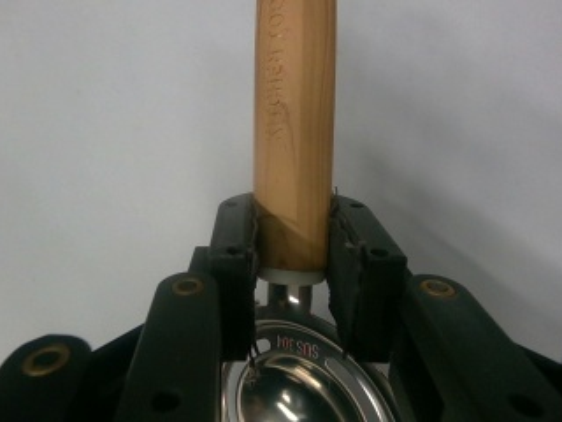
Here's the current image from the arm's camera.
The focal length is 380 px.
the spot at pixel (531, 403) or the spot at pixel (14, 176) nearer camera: The spot at pixel (531, 403)
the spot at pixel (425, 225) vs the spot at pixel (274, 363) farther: The spot at pixel (425, 225)
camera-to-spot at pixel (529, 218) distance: 14.8 centimeters
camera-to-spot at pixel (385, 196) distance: 15.9 centimeters
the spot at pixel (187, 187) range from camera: 17.5 centimeters
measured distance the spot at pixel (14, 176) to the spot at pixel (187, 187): 10.2 centimeters
